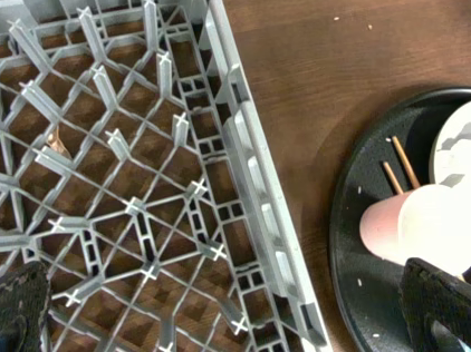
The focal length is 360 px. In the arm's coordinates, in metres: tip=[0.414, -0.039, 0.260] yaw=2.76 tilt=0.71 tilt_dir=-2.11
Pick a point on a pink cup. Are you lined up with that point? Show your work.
Pink cup: at (416, 225)
Where the gripper would land if lowered straight down: (190, 251)
Offset right in the picture ≈ 0.184 m
Offset up in the picture ≈ 0.022 m
Picture right, in the arm's axes = (cos(yaw), sin(yaw)) = (cos(2.76), sin(2.76)) = (-0.928, 0.372)
Picture up, in the arm's axes = (-sin(yaw), cos(yaw)) = (-0.372, -0.928)
Move = offset right × picture right + offset up × picture up = 0.184 × (-0.928, 0.372) + 0.022 × (-0.372, -0.928) = (-0.179, 0.048) m
Target = tip + move = (0.414, -0.039) + (-0.179, 0.048) = (0.235, 0.009) m
Distance to move = √((-0.179)² + 0.048²) = 0.185 m
Lined up (within 0.02 m)? 0.185 ≥ 0.02, so no
